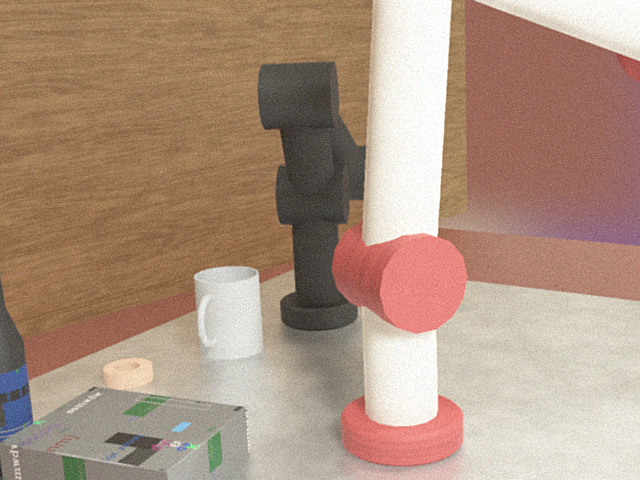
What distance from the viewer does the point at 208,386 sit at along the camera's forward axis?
1.275 m

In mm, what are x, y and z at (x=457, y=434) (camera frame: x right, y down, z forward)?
(147, 209, 1047)

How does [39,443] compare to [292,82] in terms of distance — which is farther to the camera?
[292,82]

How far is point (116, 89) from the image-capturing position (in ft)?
14.668

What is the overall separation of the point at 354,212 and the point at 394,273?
474.3 cm

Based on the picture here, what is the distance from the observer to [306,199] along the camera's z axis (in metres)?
1.441

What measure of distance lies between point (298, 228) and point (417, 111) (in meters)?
0.528

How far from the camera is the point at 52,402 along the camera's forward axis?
1245mm

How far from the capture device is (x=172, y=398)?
3.558 feet

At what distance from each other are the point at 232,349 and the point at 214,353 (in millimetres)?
27

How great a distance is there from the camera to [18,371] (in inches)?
40.86

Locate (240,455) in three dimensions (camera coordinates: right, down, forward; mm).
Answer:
(-85, 230, 1044)

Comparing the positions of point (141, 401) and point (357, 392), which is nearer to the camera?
point (141, 401)

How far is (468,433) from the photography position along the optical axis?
1.099 meters

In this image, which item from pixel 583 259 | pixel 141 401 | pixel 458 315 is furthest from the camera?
pixel 583 259

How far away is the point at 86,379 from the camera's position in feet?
4.331

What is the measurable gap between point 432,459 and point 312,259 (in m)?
0.506

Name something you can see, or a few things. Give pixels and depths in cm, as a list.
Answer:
- mug (228, 312): 135.5 cm
